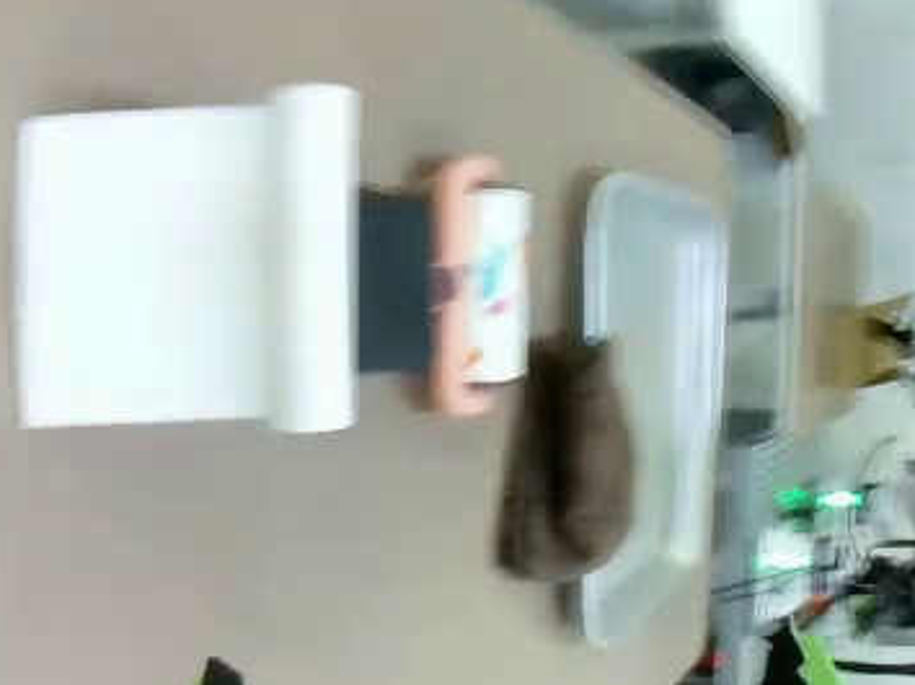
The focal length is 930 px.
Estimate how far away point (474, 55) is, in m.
0.523
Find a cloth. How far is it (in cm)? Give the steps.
Position in the image: (559, 461)
Edge pixels: (555, 583), (590, 339)
Span in the image = √((590 − 555)² + (583 − 339)²) = 246 px
True span ≈ 16.5 cm
Distance = focal length × true span ÷ span in the image = 930 × 16.5 ÷ 246 = 62.4 cm
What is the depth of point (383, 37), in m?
0.446
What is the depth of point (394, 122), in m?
0.461
